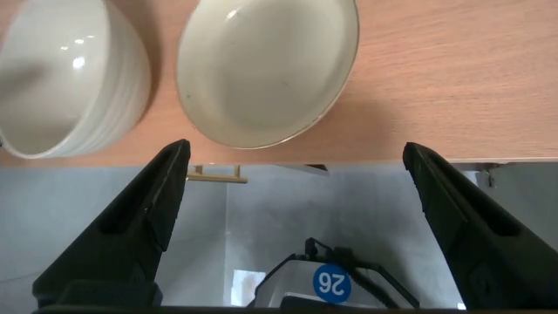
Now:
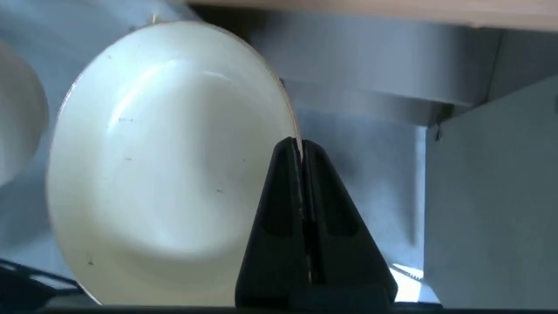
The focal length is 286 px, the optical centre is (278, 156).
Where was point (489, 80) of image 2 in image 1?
hidden
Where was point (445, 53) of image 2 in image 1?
hidden
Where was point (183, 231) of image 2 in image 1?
out of view
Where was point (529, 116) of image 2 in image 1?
out of view
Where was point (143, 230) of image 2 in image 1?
out of view
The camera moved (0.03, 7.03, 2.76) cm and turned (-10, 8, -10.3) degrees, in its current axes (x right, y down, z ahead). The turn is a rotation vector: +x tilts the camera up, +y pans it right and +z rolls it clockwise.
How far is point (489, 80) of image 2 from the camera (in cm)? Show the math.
Same point in image 1: hidden, so can't triangulate
Estimated depth ≈ 47.1 cm
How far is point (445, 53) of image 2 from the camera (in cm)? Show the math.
Same point in image 1: hidden, so can't triangulate
Estimated depth ≈ 48.9 cm
